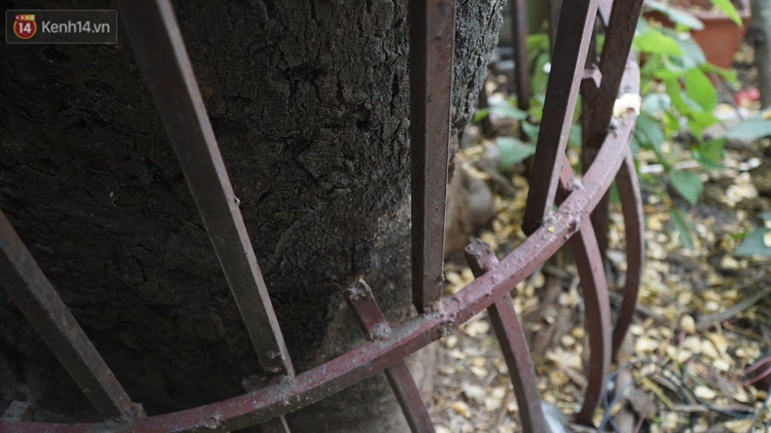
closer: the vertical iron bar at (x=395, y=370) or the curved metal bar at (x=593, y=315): the vertical iron bar
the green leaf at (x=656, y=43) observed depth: 82.8 cm
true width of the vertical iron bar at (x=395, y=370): 1.2 cm
